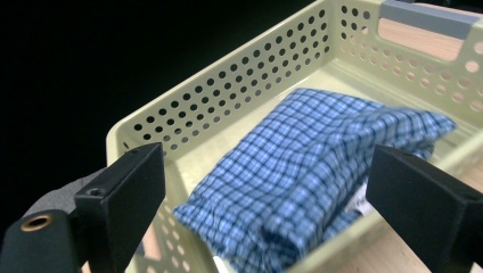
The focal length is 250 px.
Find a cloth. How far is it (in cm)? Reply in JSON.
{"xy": [317, 120], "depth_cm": 22.7}
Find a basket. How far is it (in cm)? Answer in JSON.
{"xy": [326, 51], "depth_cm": 31.7}
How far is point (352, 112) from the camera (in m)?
0.226
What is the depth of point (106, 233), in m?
0.061
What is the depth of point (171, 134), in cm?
28.2
